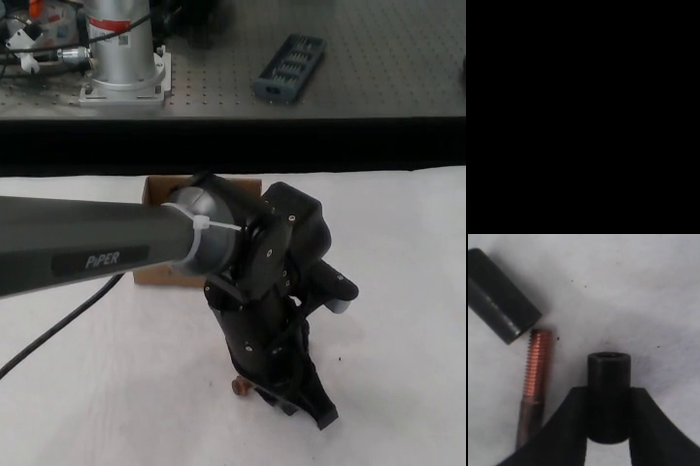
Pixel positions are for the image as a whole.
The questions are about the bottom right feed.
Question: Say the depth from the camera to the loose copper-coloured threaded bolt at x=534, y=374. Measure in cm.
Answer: 12.7 centimeters

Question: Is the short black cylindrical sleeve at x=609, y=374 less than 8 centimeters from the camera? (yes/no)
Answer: No

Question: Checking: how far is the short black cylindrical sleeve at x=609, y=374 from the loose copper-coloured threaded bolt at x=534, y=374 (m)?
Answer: 0.035 meters

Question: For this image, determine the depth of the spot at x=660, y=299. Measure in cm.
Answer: 12.4 centimeters

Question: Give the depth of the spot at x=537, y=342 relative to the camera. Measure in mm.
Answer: 126 millimeters

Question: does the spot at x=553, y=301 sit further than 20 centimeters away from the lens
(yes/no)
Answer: No

